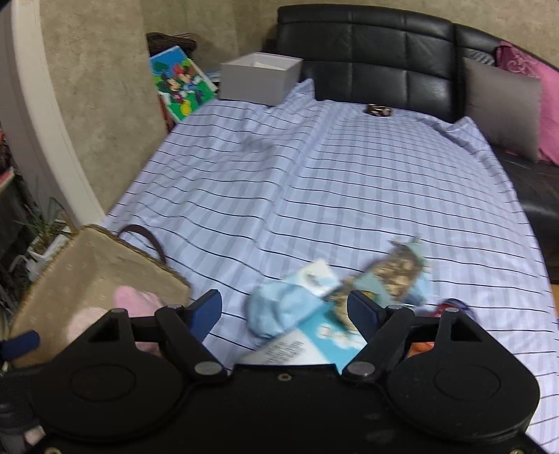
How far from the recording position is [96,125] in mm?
459

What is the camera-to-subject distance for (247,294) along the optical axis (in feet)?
1.21

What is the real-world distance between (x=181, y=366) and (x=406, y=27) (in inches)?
51.65

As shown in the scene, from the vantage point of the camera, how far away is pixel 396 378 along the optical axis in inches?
2.13

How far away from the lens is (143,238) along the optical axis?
15.32 inches

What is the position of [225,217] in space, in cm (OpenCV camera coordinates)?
(-9.9, -2.4, 43.3)

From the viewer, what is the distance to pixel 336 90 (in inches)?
39.55

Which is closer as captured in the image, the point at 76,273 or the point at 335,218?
the point at 76,273

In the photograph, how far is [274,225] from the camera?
442 mm

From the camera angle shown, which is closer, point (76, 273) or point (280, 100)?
point (76, 273)

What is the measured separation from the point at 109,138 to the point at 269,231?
47.2 cm

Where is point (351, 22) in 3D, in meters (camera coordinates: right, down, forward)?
(0.296, -0.921, 0.848)

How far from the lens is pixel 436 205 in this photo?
0.46 m

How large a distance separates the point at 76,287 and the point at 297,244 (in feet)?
1.13

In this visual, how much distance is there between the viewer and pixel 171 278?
0.29 m

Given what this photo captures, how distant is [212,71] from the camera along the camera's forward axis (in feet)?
3.37

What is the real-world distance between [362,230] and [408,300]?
14.4 centimetres

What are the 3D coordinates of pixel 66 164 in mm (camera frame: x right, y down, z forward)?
(-459, -143, 396)

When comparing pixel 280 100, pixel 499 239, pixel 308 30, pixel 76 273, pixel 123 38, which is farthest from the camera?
pixel 308 30

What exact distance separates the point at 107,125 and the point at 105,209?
0.682 feet

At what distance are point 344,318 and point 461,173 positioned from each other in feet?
1.70

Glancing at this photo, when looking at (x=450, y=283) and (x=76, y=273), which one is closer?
(x=76, y=273)

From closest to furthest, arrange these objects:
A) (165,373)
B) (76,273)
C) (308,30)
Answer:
(165,373)
(76,273)
(308,30)
